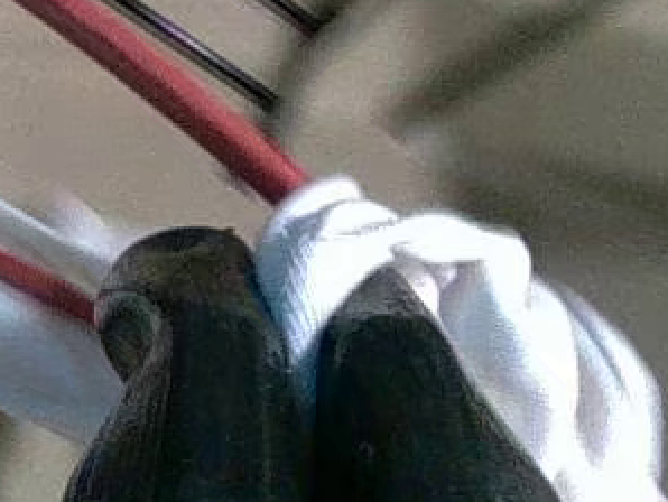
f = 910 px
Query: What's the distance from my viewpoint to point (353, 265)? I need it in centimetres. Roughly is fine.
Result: Approximately 8 centimetres.
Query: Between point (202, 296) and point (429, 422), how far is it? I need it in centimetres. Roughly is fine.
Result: About 2 centimetres.
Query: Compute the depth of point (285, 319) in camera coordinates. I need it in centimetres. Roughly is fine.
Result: I'd estimate 8 centimetres.
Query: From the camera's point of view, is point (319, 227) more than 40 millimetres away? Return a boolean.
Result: true
